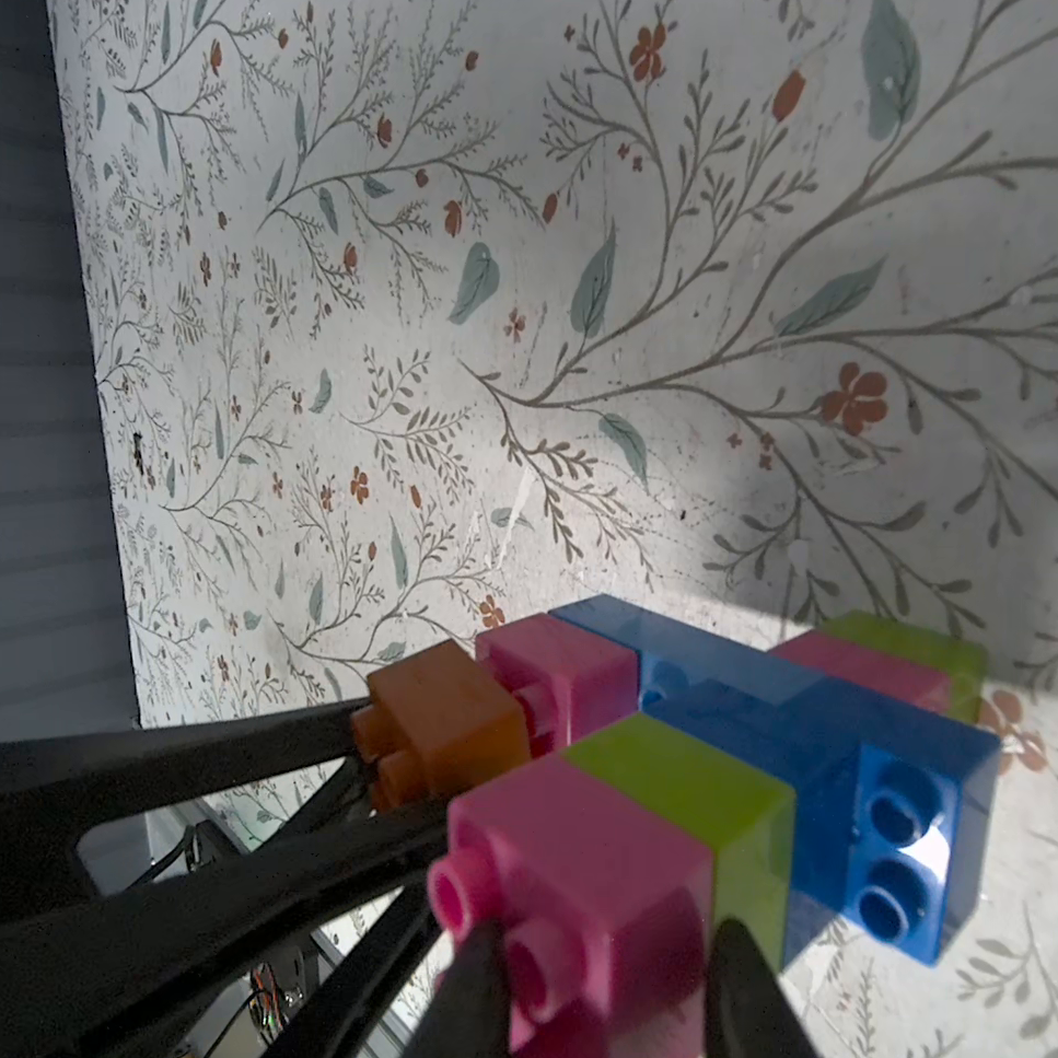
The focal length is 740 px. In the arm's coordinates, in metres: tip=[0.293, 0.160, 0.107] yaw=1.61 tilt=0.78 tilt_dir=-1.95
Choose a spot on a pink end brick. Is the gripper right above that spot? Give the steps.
Pink end brick: at (821, 651)
Going straight down, the gripper lands at: (624, 959)
Error right in the picture ≈ -0.013 m (measured in the arm's xy plane; from this camera angle, the point appears right of the landing spot)
Error up in the picture ≈ 0.019 m
Picture right, in the arm's axes = (cos(yaw), sin(yaw)) = (cos(1.61), sin(1.61)) = (-0.039, 0.999)
Picture up, in the arm's axes = (-sin(yaw), cos(yaw)) = (-0.999, -0.039)
Move = error right * picture right + error up * picture up = -0.013 * (-0.039, 0.999) + 0.019 * (-0.999, -0.039) = (-0.018, -0.014) m
New position = tip + move = (0.293, 0.160) + (-0.018, -0.014) = (0.275, 0.146) m
Distance to move = sqrt((-0.018)^2 + (-0.014)^2) = 0.023 m
Lined up (within 0.02 m)? 0.023 >= 0.02, so no
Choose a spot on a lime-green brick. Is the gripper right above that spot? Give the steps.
Lime-green brick: at (923, 647)
Going straight down, the gripper lands at: (624, 959)
Error right in the picture ≈ 0.002 m
Error up in the picture ≈ 0.018 m
Picture right, in the arm's axes = (cos(yaw), sin(yaw)) = (cos(1.61), sin(1.61)) = (-0.039, 0.999)
Picture up, in the arm's axes = (-sin(yaw), cos(yaw)) = (-0.999, -0.039)
Move = error right * picture right + error up * picture up = 0.002 * (-0.039, 0.999) + 0.018 * (-0.999, -0.039) = (-0.018, 0.001) m
New position = tip + move = (0.293, 0.160) + (-0.018, 0.001) = (0.275, 0.161) m
Distance to move = sqrt((-0.018)^2 + 0.001^2) = 0.018 m
Lined up (within 0.02 m)? 0.018 < 0.02, so yes
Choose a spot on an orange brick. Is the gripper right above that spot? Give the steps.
Orange brick: at (442, 724)
Going straight down, the gripper lands at: (624, 959)
Error right in the picture ≈ -0.051 m
Error up in the picture ≈ 0.013 m
Picture right, in the arm's axes = (cos(yaw), sin(yaw)) = (cos(1.61), sin(1.61)) = (-0.039, 0.999)
Picture up, in the arm's axes = (-sin(yaw), cos(yaw)) = (-0.999, -0.039)
Move = error right * picture right + error up * picture up = -0.051 * (-0.039, 0.999) + 0.013 * (-0.999, -0.039) = (-0.011, -0.051) m
New position = tip + move = (0.293, 0.160) + (-0.011, -0.051) = (0.282, 0.109) m
Distance to move = sqrt((-0.011)^2 + (-0.051)^2) = 0.052 m
Lined up (within 0.02 m)? 0.052 >= 0.02, so no
